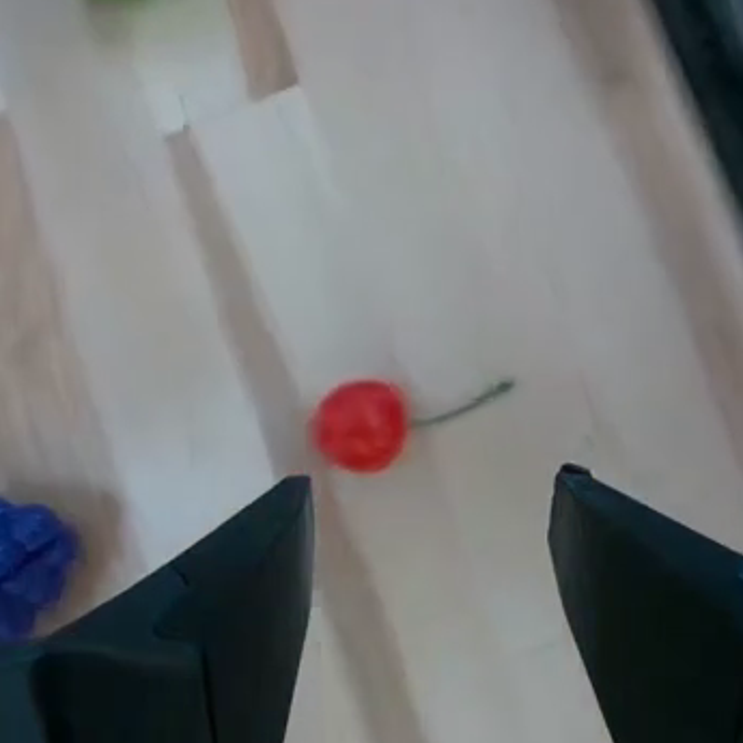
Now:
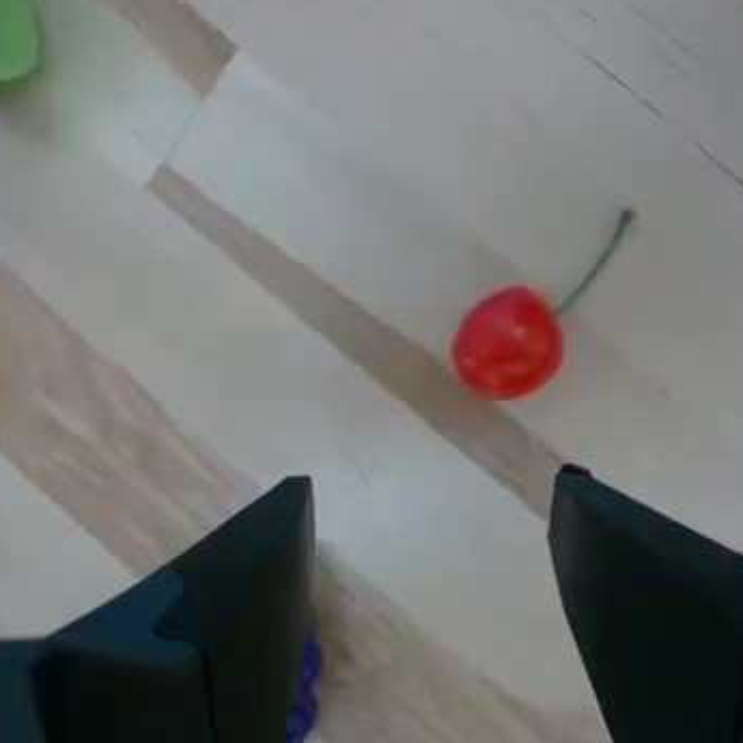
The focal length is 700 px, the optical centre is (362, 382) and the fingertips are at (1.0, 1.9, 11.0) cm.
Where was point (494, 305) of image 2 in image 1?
[367, 390]
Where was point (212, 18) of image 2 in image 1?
[294, 48]
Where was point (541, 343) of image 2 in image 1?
[386, 438]
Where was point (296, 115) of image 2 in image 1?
[313, 159]
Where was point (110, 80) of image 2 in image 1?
[188, 41]
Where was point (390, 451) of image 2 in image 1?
[225, 458]
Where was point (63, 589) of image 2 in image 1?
out of view
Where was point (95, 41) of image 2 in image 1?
[195, 6]
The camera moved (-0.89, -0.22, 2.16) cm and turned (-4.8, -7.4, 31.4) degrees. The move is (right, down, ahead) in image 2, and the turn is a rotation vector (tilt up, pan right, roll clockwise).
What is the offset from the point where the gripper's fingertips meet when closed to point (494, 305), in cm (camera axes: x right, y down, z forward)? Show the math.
In image 1: (367, 390)
Lens distortion: small
Without the rotation = (367, 390) rotated by (4.8, 7.4, -31.4) degrees = (441, 306)
Parallax in x = 441 − 494 = -53 px
Pixels from centre = 441 − 362 = 79 px
Depth = (focal length × move right − pixels from centre × move ahead) / parallax = (700 × (-0.89) − 79 × 2.16) / (-53) = (-623 − 170.64) / (-53) = -793.64 / (-53) = 15.0 cm
Right of the camera = (x − centre x) × depth / focal length = (494 − 362) × 15.0 / 700 = 2.8 cm
Down from the camera = (y − centre y) × depth / focal length = (305 − 382) × 15.0 / 700 = -1.6 cm
From the fingertips = (right, down, depth) − fingertips = (2.8, -1.6, 15.0) − (1.0, 1.9, 11.0) = (1.8, -3.5, 4.0) cm
Would closing now pinch that exact spot? no
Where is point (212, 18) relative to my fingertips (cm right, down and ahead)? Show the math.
In image 1: (294, 48)
Lens distortion: small, but the point shifts too little to triangulate reliably
Depth ≈ 17.8 cm
Right of the camera = (x − centre x) × depth / focal length = (212 − 362) × 17.8 / 700 = -3.8 cm
Down from the camera = (y − centre y) × depth / focal length = (18 − 382) × 17.8 / 700 = -9.3 cm
From the fingertips = (right, down, depth) − fingertips = (-3.8, -9.3, 17.8) − (1.0, 1.9, 11.0) = (-4.8, -11.2, 6.8) cm
Would closing now pinch that exact spot? no
